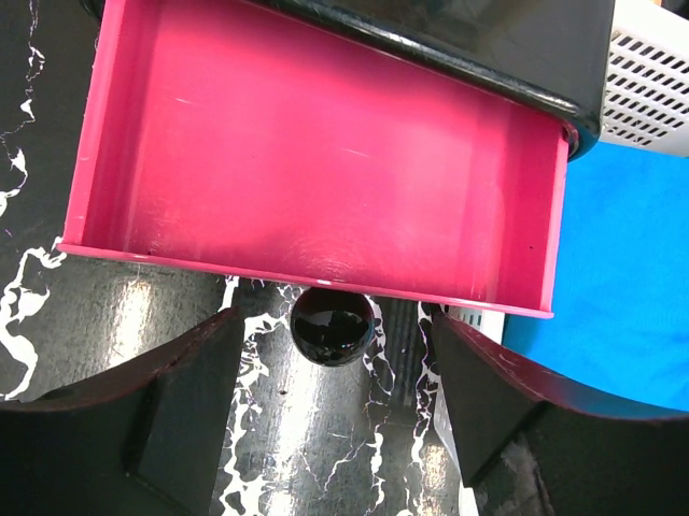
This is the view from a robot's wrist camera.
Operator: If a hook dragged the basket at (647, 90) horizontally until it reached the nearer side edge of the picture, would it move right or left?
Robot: Right
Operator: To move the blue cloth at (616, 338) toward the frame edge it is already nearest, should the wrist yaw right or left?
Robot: Left
